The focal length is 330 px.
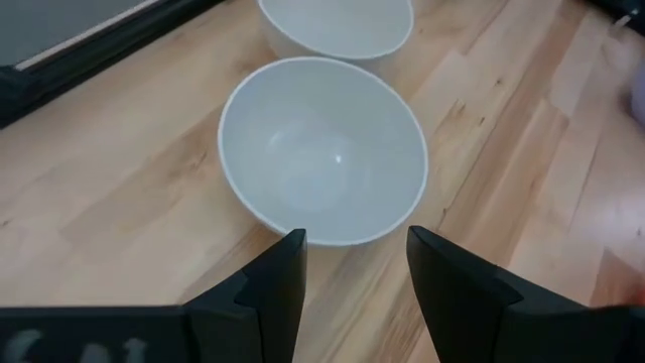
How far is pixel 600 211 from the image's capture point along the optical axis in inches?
14.37

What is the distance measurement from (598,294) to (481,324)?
0.36 m

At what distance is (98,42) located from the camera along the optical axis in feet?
0.94

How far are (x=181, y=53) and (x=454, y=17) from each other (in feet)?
1.17

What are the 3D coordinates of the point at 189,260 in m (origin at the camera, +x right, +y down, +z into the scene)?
(-0.102, 0.057, 0.245)

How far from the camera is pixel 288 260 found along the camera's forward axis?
8.0 centimetres

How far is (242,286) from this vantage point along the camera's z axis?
0.216 ft

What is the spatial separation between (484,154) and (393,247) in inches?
6.32

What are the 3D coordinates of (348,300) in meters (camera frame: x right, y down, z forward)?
(0.018, 0.093, 0.261)

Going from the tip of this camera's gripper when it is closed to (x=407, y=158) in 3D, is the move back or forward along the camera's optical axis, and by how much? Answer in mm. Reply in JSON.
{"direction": "forward", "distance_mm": 143}

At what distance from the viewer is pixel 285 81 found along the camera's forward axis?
0.26 metres

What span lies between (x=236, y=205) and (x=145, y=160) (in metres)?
0.08

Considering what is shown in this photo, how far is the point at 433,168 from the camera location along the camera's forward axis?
33.3cm

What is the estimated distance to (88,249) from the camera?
23.1 centimetres

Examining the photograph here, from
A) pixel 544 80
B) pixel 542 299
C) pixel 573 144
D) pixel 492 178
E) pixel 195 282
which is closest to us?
pixel 542 299

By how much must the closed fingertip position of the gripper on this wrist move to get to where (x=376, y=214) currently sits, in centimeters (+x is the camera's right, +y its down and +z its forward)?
(3.0, 0.4, 14.8)

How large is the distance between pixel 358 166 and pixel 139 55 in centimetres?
23.0

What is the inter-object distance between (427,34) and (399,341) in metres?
0.36

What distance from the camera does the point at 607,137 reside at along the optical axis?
41.9cm

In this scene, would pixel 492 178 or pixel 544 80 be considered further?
pixel 544 80

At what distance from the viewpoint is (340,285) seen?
26.4cm

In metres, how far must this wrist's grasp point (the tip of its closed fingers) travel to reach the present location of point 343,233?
0.15

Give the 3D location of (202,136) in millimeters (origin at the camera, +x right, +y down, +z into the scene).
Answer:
(-109, -42, 287)

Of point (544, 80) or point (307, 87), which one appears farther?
point (544, 80)

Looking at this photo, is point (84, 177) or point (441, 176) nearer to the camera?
point (84, 177)

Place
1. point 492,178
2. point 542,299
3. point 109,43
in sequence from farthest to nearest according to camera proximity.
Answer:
point 492,178 → point 109,43 → point 542,299

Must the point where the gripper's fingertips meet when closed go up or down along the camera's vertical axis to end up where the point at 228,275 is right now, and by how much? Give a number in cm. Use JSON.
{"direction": "down", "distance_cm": 5.0}
